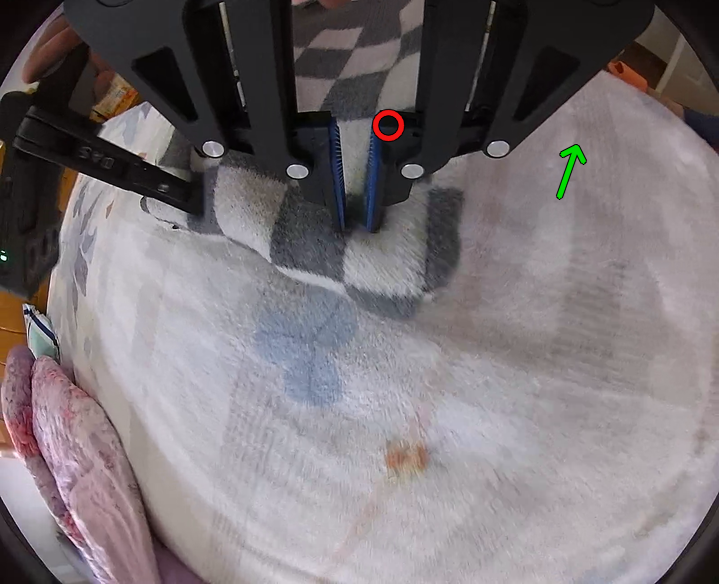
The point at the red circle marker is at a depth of 0.06m.
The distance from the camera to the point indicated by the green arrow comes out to 0.12m.
